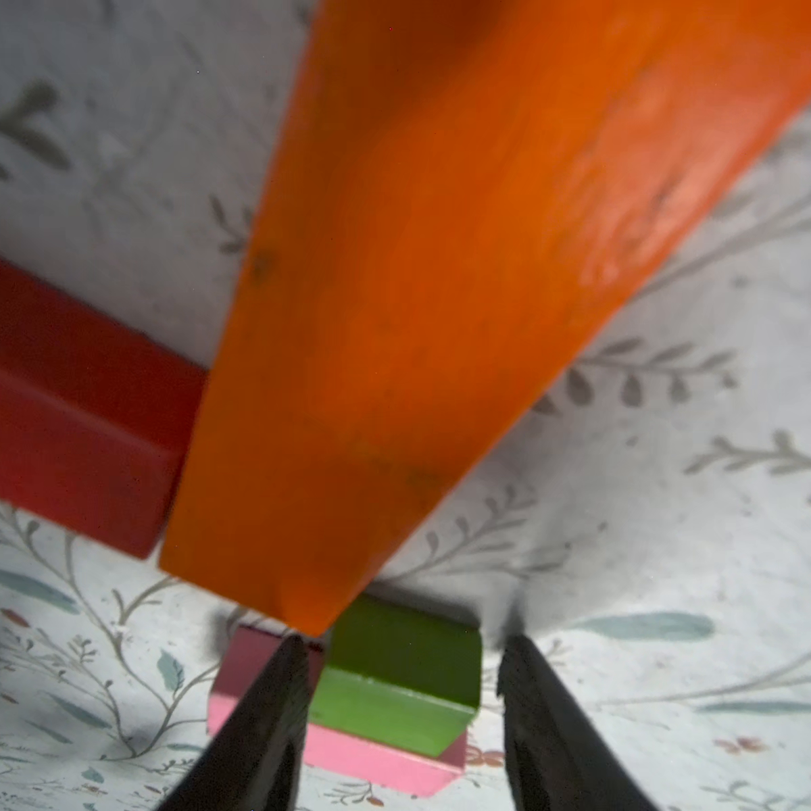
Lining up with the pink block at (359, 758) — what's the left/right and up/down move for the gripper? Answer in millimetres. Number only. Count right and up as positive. (-14, -33)
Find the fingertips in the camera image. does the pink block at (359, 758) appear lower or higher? lower
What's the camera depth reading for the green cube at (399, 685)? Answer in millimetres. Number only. 85
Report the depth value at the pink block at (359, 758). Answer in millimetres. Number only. 108
